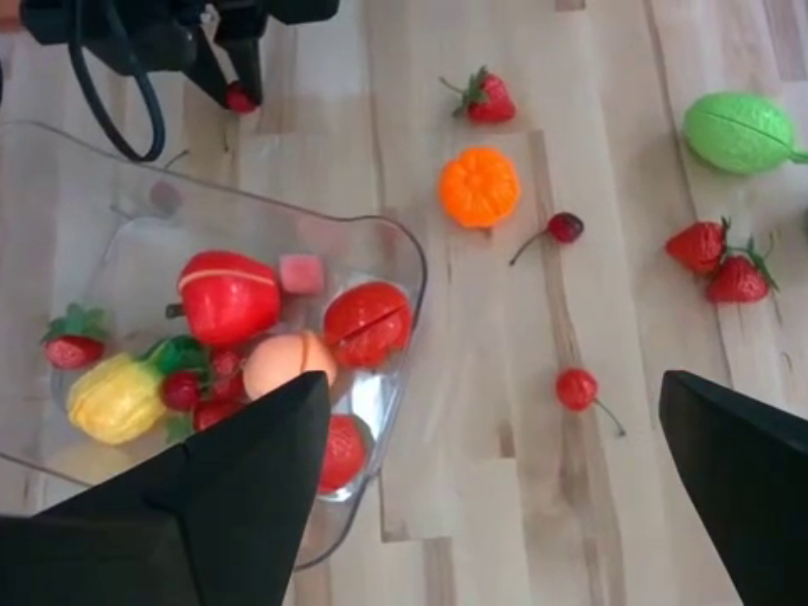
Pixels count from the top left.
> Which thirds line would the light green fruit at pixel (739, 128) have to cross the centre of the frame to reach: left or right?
left
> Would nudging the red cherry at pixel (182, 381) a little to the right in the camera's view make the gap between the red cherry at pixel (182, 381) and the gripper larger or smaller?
smaller
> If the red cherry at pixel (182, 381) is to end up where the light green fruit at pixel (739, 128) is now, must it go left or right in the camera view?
right
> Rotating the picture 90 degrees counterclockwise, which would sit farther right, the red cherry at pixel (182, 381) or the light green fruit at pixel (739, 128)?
the red cherry
